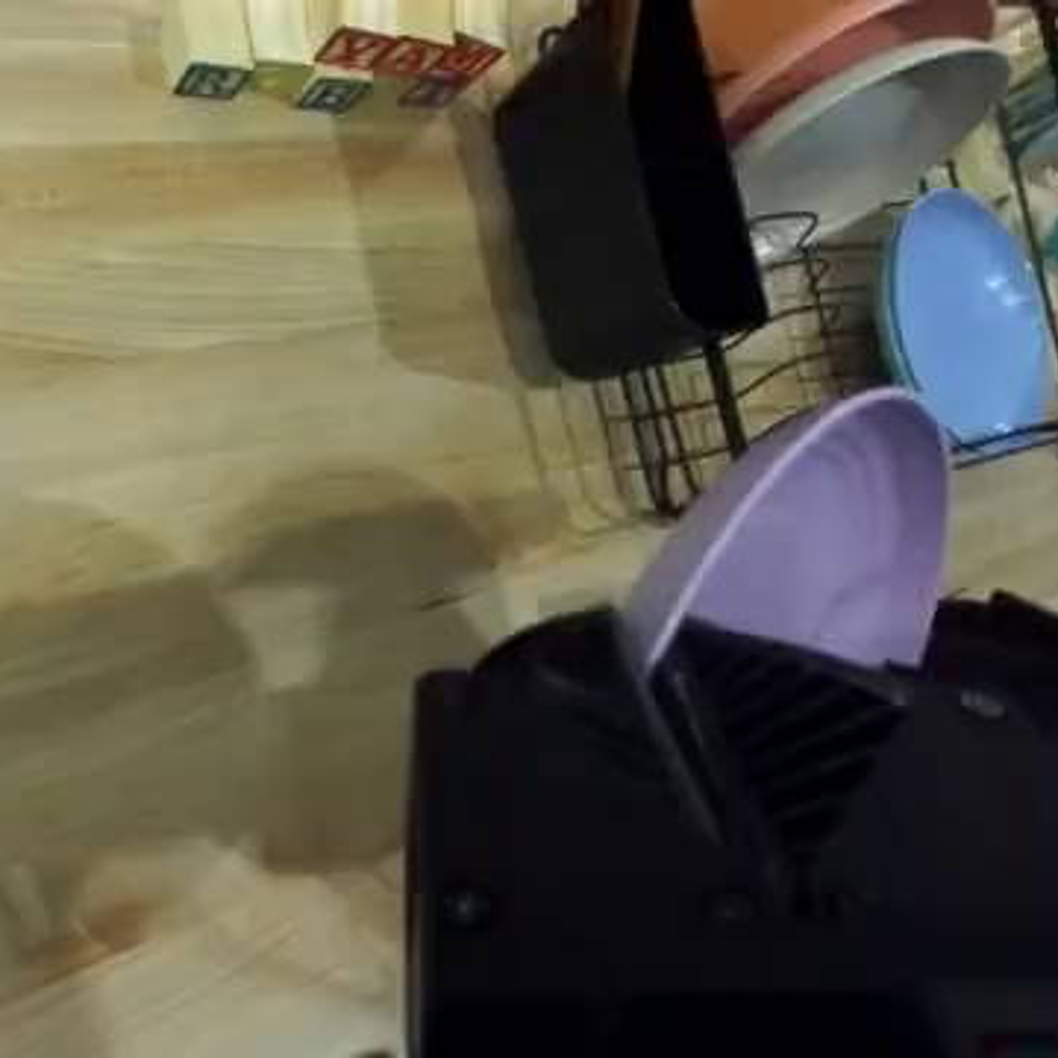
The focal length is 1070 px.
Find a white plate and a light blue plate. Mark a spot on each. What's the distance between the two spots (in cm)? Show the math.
White plate: pixel (844, 151), depth ≈ 59.8 cm
Light blue plate: pixel (962, 304), depth ≈ 72.5 cm
Offset in the image plane ≈ 14.6 cm
Depth offset = 72.5 − 59.8 = 12.7 cm
Distance = √(offset in the image plane² + depth offset²) = √(14.6² + 12.7²) = 19.4 cm
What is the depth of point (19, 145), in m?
0.436
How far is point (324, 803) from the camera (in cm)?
46.6
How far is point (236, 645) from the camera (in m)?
0.455
